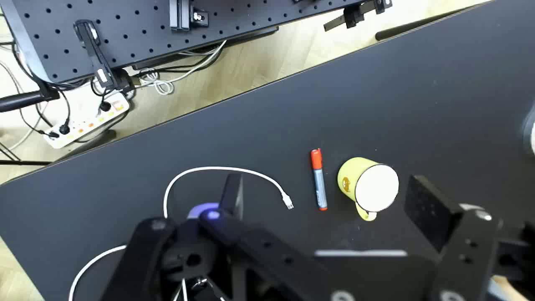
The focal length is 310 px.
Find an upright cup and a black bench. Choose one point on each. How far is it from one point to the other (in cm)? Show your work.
Upright cup: pixel (355, 172), depth ≈ 58.9 cm
Black bench: pixel (267, 129), depth ≈ 58.6 cm
Gap in the image plane ≈ 18.7 cm
Depth gap = 58.9 - 58.6 = 0.3 cm
Total distance = sqrt(gap in the image plane^2 + depth gap^2) = sqrt(18.7^2 + 0.3^2) = 18.7 cm
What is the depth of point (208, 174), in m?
0.576
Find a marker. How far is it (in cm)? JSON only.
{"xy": [319, 179], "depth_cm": 62.5}
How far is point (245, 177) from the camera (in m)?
0.596
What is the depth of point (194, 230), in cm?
11.3
